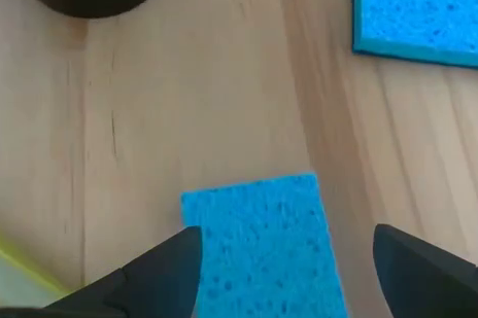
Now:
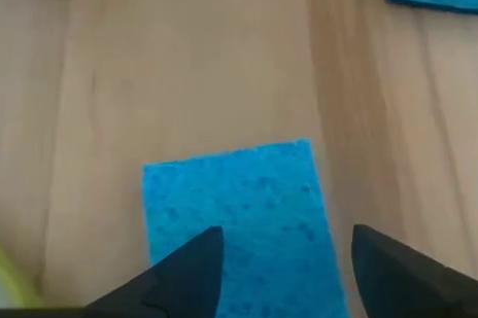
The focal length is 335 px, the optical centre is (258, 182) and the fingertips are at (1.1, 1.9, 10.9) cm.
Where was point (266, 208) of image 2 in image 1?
[282, 227]
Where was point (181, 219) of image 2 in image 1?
[215, 236]
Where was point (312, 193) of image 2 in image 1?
[317, 215]
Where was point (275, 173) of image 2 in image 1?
[289, 199]
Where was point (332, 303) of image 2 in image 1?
[334, 300]
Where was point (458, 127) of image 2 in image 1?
[411, 152]
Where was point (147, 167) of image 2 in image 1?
[186, 194]
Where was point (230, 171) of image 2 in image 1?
[253, 197]
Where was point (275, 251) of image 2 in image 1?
[290, 261]
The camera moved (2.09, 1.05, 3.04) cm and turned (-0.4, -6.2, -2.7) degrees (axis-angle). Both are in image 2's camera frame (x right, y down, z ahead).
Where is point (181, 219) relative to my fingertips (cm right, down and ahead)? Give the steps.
Match in image 1: (215, 236)
Lens distortion: small
Without the rotation = (215, 236) rotated by (0.4, 6.2, 2.7) degrees = (249, 232)
Shift in x = 249 − 181 = 68 px
Pixels from centre = 249 − 258 = -9 px
Depth = (focal length × move right − pixels from centre × move ahead) / shift = (335 × 2.09 − (-9) × 3.04) / 68 = (700.15 − (-27.36)) / 68 = 727.51 / 68 = 10.7 cm
Right of the camera = (x − centre x) × depth / focal length = (181 − 258) × 10.7 / 335 = -2.5 cm
Down from the camera = (y − centre y) × depth / focal length = (219 − 182) × 10.7 / 335 = 1.2 cm
Offset = (right, down, depth) − fingertips = (-2.5, 1.2, 10.7) − (1.1, 1.9, 10.9) = (-3.6, -0.7, -0.2) cm
Between the fingers? maybe
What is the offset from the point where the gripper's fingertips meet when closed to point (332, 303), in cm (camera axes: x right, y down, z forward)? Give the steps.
Match in image 1: (334, 300)
Lens distortion: small
Without the rotation = (334, 300) rotated by (0.4, 6.2, 2.7) degrees = (367, 305)
Shift in x = 367 − 332 = 35 px
Pixels from centre = 367 − 258 = 109 px
Depth = (focal length × move right − pixels from centre × move ahead) / shift = (335 × 2.09 − 109 × 3.04) / 35 = (700.15 − 331.36) / 35 = 368.79 / 35 = 10.5 cm
Right of the camera = (x − centre x) × depth / focal length = (332 − 258) × 10.5 / 335 = 2.3 cm
Down from the camera = (y − centre y) × depth / focal length = (303 − 182) × 10.5 / 335 = 3.8 cm
Offset = (right, down, depth) − fingertips = (2.3, 3.8, 10.5) − (1.1, 1.9, 10.9) = (1.2, 1.9, -0.4) cm
Between the fingers? maybe
